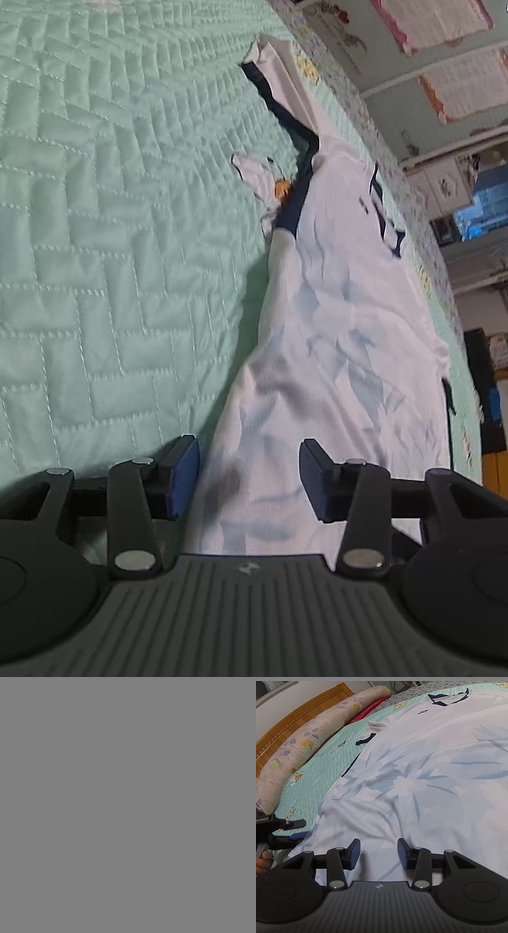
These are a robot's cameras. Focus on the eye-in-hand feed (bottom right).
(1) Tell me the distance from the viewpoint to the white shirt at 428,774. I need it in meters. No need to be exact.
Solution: The white shirt at 428,774 sits about 0.19 meters away.
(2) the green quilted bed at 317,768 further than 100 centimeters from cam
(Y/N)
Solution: N.
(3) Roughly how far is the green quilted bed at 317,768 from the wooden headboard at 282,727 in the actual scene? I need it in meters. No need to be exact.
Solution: The distance is about 0.92 meters.
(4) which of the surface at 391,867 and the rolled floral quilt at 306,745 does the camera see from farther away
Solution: The rolled floral quilt at 306,745 is farther.
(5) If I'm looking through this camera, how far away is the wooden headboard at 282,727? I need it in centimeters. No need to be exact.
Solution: 97 centimeters from the camera.
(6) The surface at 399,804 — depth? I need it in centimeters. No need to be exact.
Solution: Roughly 19 centimeters from the viewpoint.
